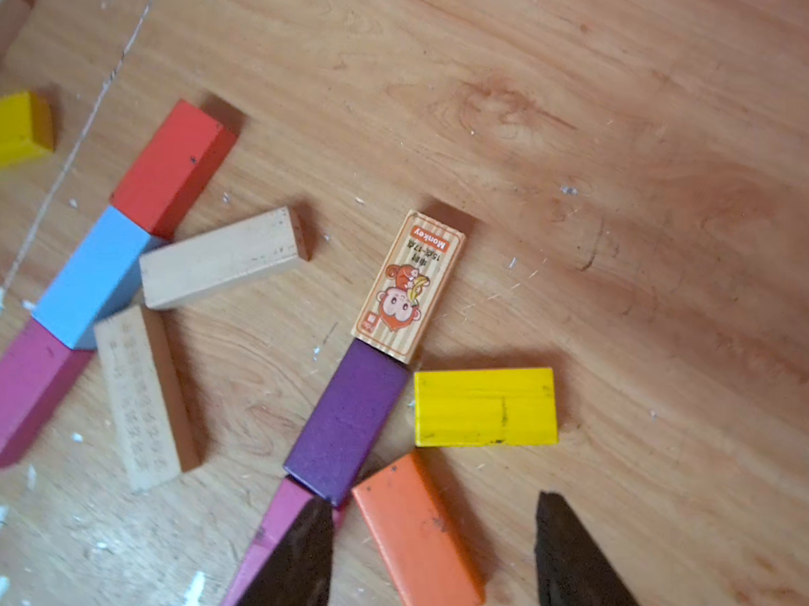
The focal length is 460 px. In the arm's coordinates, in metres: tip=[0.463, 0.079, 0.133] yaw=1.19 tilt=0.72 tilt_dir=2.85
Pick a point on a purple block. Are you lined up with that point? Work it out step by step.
Purple block: pixel (369, 379)
Going straight down, the gripper lands at: (457, 452)
Gap right in the picture ~ -0.038 m
Gap up in the picture ~ 0.027 m
Picture right, in the arm's axes = (cos(yaw), sin(yaw)) = (cos(1.19), sin(1.19)) = (0.372, 0.928)
Picture up, in the arm's axes = (-sin(yaw), cos(yaw)) = (-0.928, 0.372)
Move = gap right * picture right + gap up * picture up = -0.038 * (0.372, 0.928) + 0.027 * (-0.928, 0.372) = (-0.039, -0.025) m
New position = tip + move = (0.463, 0.079) + (-0.039, -0.025) = (0.424, 0.054) m
Distance to move = sqrt((-0.039)**2 + (-0.025)**2) = 0.046 m
Lined up (within 0.02 m)? 0.046 >= 0.02, so no
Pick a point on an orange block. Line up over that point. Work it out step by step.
Orange block: pixel (438, 583)
Going straight down, the gripper lands at: (457, 452)
Gap right in the picture ~ -0.007 m
Gap up in the picture ~ -0.047 m
Picture right, in the arm's axes = (cos(yaw), sin(yaw)) = (cos(1.19), sin(1.19)) = (0.372, 0.928)
Picture up, in the arm's axes = (-sin(yaw), cos(yaw)) = (-0.928, 0.372)
Move = gap right * picture right + gap up * picture up = -0.007 * (0.372, 0.928) + (-0.047) * (-0.928, 0.372) = (0.041, -0.024) m
New position = tip + move = (0.463, 0.079) + (0.041, -0.024) = (0.504, 0.055) m
Distance to move = sqrt(0.041**2 + (-0.024)**2) = 0.048 m
Lined up before moving (within 0.02 m)? 0.048 >= 0.02, so no
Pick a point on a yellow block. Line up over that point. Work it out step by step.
Yellow block: pixel (475, 408)
Going straight down, the gripper lands at: (457, 452)
Gap right in the picture ~ 0.009 m
Gap up in the picture ~ 0.016 m
Picture right, in the arm's axes = (cos(yaw), sin(yaw)) = (cos(1.19), sin(1.19)) = (0.372, 0.928)
Picture up, in the arm's axes = (-sin(yaw), cos(yaw)) = (-0.928, 0.372)
Move = gap right * picture right + gap up * picture up = 0.009 * (0.372, 0.928) + 0.016 * (-0.928, 0.372) = (-0.012, 0.014) m
New position = tip + move = (0.463, 0.079) + (-0.012, 0.014) = (0.451, 0.093) m
Distance to move = sqrt((-0.012)**2 + 0.014**2) = 0.018 m
Lined up before moving (within 0.02 m)? 0.018 < 0.02, so yes
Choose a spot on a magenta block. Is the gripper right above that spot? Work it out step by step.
Magenta block: pixel (20, 394)
Going straight down, the gripper lands at: (457, 452)
Gap right in the picture ~ -0.204 m
Gap up in the picture ~ 0.020 m
Picture right, in the arm's axes = (cos(yaw), sin(yaw)) = (cos(1.19), sin(1.19)) = (0.372, 0.928)
Picture up, in the arm's axes = (-sin(yaw), cos(yaw)) = (-0.928, 0.372)
Move = gap right * picture right + gap up * picture up = -0.204 * (0.372, 0.928) + 0.020 * (-0.928, 0.372) = (-0.094, -0.182) m
New position = tip + move = (0.463, 0.079) + (-0.094, -0.182) = (0.369, -0.103) m
Distance to move = sqrt((-0.094)**2 + (-0.182)**2) = 0.205 m
Lined up (within 0.02 m)? 0.205 >= 0.02, so no
